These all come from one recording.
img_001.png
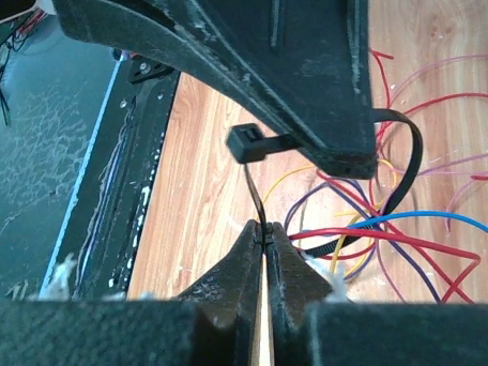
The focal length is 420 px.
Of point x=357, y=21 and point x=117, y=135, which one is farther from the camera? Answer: point x=117, y=135
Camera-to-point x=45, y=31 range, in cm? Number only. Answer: 78.9
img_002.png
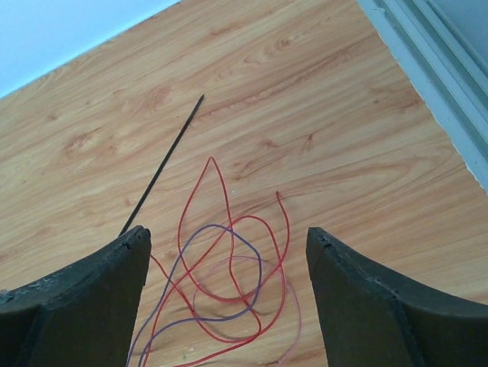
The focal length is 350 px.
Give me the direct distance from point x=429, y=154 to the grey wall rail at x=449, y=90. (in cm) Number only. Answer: 7.1
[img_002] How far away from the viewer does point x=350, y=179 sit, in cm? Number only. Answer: 30.7
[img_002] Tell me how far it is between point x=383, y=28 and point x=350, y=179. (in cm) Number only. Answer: 16.9
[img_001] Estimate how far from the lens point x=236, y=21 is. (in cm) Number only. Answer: 11.0
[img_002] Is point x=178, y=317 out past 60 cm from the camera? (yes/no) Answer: No.
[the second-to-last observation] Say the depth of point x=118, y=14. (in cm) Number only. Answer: 13.2
